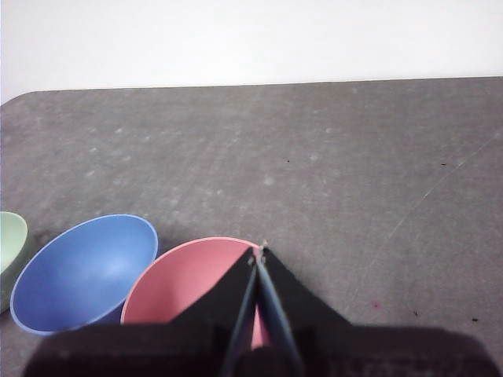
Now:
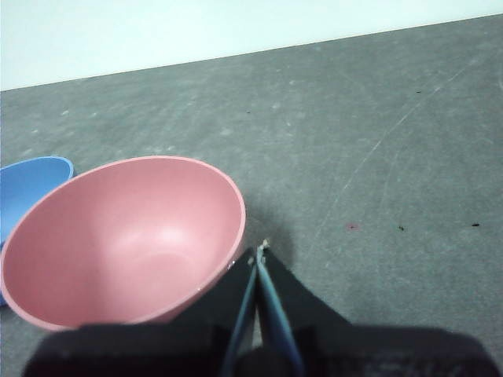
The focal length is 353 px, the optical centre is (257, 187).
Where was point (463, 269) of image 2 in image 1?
hidden
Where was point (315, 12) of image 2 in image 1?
[355, 54]
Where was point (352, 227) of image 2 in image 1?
[376, 306]
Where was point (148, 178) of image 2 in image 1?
[217, 251]
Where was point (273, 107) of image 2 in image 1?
[311, 158]
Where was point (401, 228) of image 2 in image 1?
[415, 314]
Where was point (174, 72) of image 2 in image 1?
[217, 96]
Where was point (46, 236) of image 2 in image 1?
[143, 301]
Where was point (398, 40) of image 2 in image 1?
[431, 93]
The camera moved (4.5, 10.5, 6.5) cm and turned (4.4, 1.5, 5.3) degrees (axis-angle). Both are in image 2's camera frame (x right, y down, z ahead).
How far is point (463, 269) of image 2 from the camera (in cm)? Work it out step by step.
Match in image 1: hidden, so can't triangulate
Estimated depth ≈ 24.1 cm
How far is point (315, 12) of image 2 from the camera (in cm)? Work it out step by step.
Match in image 1: (355, 54)
Lens distortion: small
With the camera's turn undone = (355, 54) rotated by (-4.4, -1.5, -5.3) degrees = (332, 77)
Parallax in y = 77 - 12 = 65 px
Pixels from centre = 77 - 187 = -110 px
Depth = (focal length × move down - pixels from centre × move ahead) / parallax = (353 × 10.5 - (-110) × 6.5) / 65 = (3706.5 - (-715)) / 65 = 4421.5 / 65 = 68.0 cm
